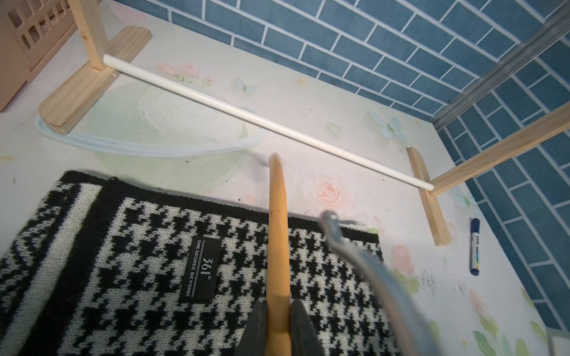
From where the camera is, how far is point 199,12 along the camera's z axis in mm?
387

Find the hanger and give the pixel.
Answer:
(277,231)

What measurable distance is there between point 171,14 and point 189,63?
0.436 ft

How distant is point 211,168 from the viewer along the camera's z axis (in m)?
0.264

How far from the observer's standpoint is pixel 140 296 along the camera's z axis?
0.541ft

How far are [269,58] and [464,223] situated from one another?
0.553m

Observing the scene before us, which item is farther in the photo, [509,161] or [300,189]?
[509,161]

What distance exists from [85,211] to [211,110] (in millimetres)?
201

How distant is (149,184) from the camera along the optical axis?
0.741 ft

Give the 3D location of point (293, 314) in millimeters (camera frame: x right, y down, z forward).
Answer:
(6, 44, 76)

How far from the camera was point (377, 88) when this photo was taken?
55.8cm

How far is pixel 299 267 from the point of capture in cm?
23.8

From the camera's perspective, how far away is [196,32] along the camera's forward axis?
0.413 m

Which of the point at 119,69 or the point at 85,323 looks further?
the point at 119,69

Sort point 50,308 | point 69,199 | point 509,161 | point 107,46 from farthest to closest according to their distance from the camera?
1. point 509,161
2. point 107,46
3. point 69,199
4. point 50,308

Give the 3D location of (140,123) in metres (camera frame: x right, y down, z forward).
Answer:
(-0.177, -0.081, 0.256)

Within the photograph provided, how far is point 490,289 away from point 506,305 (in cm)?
3.6

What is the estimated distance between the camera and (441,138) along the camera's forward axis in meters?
0.605
